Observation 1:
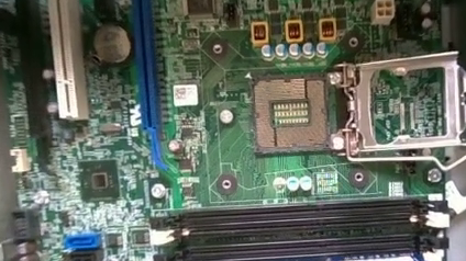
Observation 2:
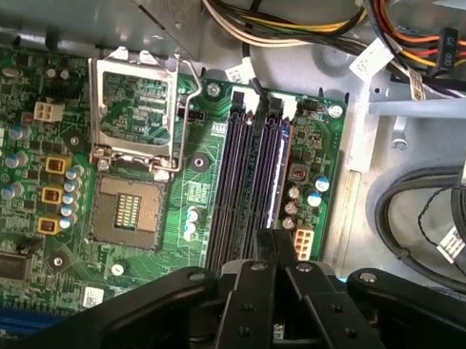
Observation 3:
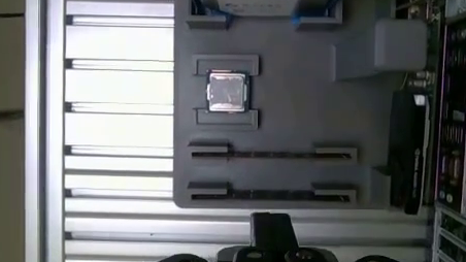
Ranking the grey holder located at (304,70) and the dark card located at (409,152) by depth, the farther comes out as the grey holder.
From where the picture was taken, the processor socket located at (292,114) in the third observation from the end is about 10 in away.
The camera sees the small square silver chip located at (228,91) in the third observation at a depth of 14 in.
